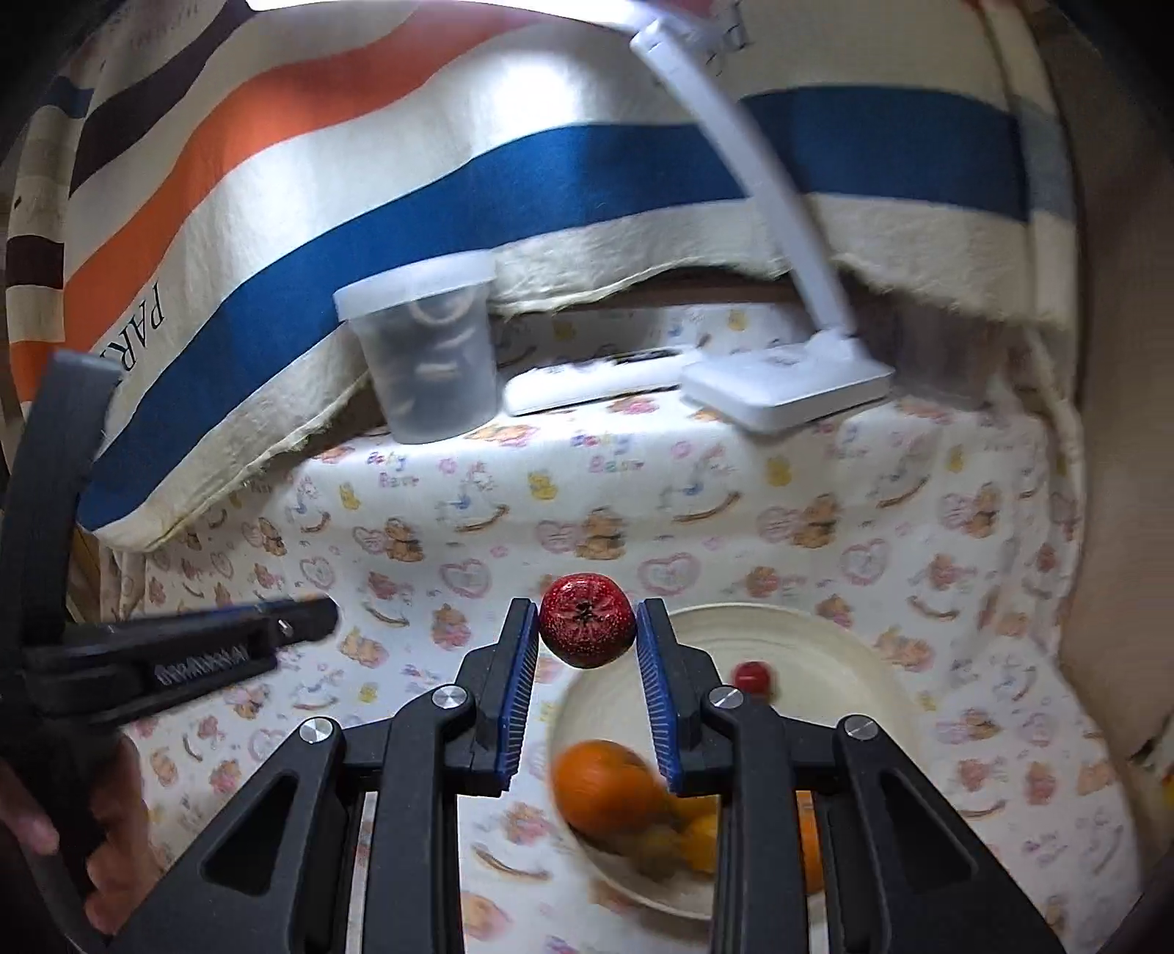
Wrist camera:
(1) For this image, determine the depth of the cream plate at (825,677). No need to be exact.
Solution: 22 cm
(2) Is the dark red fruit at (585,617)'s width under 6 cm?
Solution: yes
